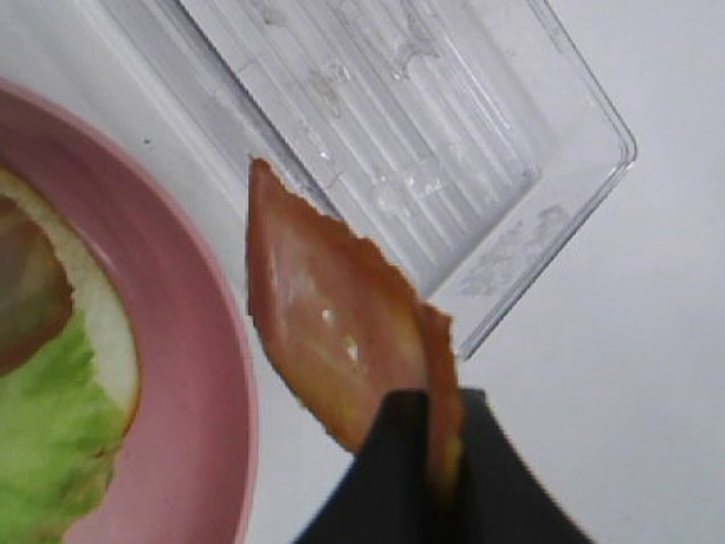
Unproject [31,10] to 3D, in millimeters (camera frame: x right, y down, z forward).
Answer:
(-106, -84, 274)

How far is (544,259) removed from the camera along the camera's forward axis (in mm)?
299

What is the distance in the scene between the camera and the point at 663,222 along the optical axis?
412 mm

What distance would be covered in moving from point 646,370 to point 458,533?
333 mm

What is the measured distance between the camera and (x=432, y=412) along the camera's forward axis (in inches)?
4.26

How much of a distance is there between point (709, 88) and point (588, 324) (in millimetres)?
166

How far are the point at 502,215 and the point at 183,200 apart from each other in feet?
0.457

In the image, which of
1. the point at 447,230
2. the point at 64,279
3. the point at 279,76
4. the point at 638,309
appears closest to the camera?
the point at 64,279

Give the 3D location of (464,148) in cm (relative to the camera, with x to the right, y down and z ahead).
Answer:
(4.4, -5.3, 35.1)

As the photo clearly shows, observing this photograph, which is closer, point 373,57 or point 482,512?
point 482,512

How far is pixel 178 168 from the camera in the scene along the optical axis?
291 mm

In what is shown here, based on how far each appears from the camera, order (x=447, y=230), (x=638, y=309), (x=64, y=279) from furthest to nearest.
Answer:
(x=638, y=309)
(x=447, y=230)
(x=64, y=279)

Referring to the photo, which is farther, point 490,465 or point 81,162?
point 81,162

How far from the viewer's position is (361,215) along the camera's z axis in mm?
323

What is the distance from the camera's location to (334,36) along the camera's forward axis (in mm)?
327

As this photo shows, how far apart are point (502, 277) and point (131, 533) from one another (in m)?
0.150

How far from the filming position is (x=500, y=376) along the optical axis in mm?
350

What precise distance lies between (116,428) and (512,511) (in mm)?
182

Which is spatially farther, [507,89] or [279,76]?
[507,89]

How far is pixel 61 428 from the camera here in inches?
9.36

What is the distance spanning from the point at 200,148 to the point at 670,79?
0.863 ft

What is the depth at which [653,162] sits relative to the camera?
414 mm

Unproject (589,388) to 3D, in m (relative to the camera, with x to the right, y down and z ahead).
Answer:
(0.103, 0.053, 0.374)
